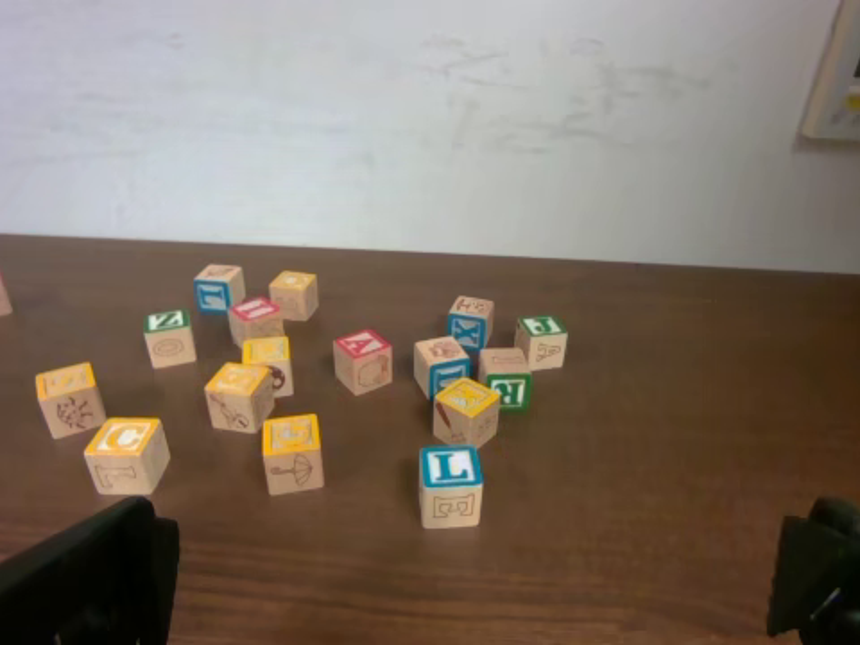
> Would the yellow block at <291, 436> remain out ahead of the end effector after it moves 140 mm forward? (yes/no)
yes
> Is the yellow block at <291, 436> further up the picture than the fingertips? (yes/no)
yes
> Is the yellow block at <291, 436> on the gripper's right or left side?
left
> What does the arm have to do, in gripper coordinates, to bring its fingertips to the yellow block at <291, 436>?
left 88 mm / down 122 mm / forward 196 mm
